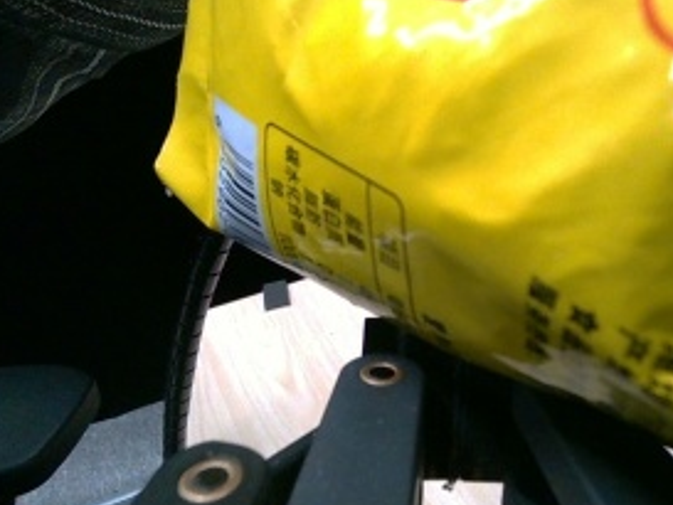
### Estimate the camera's range to the spot at 223,358. Give it in centimetres.
~38.9 cm

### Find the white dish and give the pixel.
no white dish in this image

### Where in the image do you see the yellow bag, and how far from the camera (in centimetres)?
555,136, 4.7 cm

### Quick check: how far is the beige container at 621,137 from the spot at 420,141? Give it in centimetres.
no beige container visible

